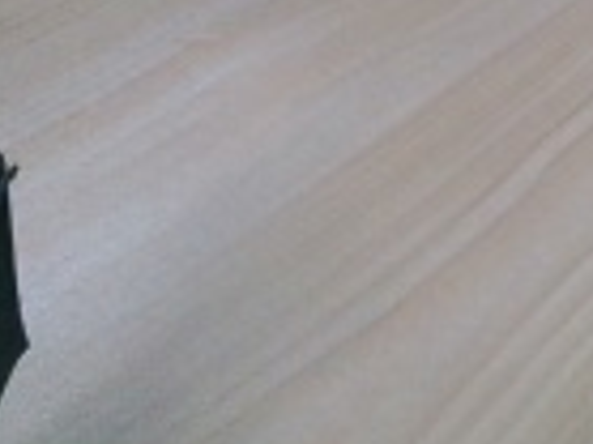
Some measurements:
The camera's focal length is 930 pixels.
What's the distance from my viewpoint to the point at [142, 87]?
7.0 inches.
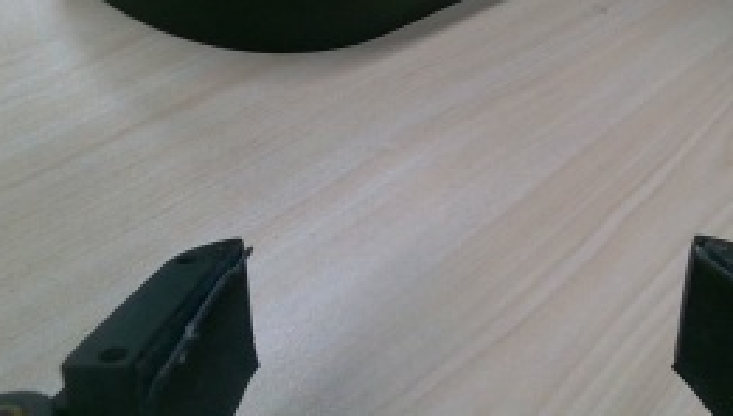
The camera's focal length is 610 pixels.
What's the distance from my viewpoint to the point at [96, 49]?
7.4 inches.
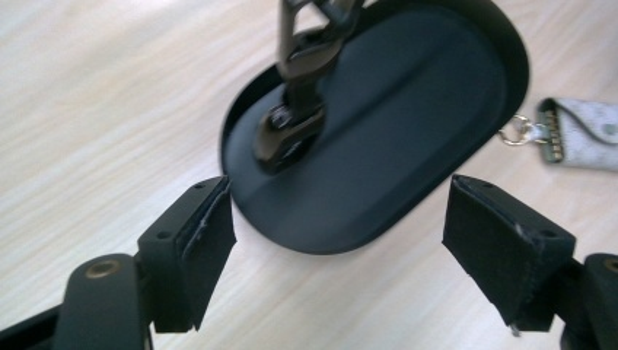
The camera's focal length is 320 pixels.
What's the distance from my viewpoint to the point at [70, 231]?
8.9 inches.
